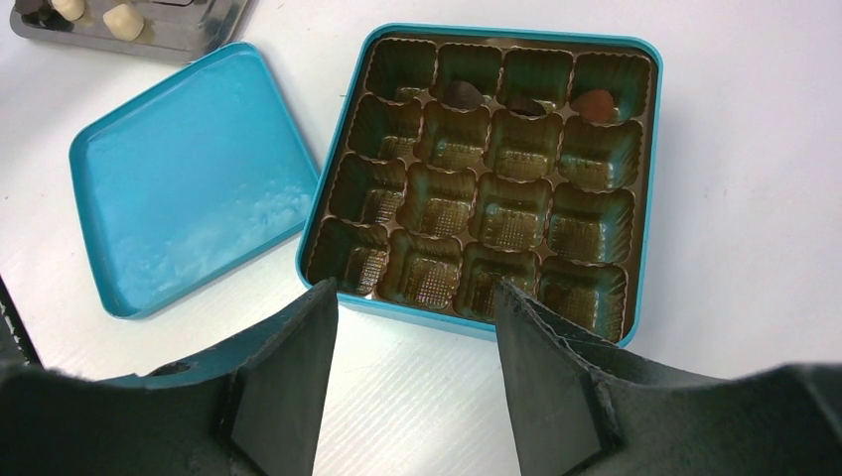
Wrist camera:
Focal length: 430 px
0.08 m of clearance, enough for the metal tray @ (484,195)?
No
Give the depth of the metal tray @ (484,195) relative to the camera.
0.275 m
